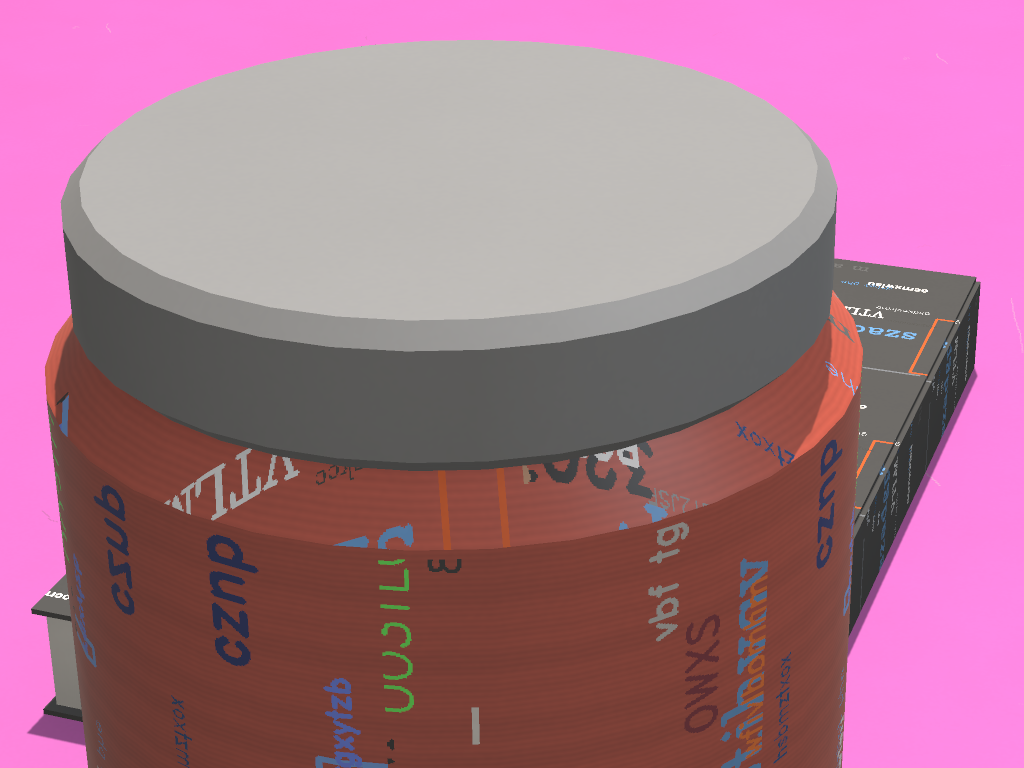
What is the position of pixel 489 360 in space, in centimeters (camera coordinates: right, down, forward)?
(-0.2, -0.2, 22.0)

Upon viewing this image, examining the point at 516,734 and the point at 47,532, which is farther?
the point at 47,532

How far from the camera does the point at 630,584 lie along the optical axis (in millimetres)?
230

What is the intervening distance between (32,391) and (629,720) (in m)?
0.33

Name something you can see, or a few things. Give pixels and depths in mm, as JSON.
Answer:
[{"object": "jar", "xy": [457, 419], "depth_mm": 223}]

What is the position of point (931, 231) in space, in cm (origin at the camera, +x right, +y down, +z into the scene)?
(10.1, -3.7, 61.1)

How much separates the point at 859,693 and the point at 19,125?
1.106 feet

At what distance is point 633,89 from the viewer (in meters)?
0.27

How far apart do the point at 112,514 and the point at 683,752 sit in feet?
0.19

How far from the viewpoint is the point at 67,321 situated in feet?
0.87

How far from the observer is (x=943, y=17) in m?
0.75

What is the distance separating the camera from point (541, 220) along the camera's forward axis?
0.24 m

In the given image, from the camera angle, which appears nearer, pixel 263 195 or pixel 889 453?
pixel 263 195

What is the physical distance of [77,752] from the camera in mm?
425

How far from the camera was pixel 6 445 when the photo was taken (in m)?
0.52

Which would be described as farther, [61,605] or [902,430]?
[902,430]

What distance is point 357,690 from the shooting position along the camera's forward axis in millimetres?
233
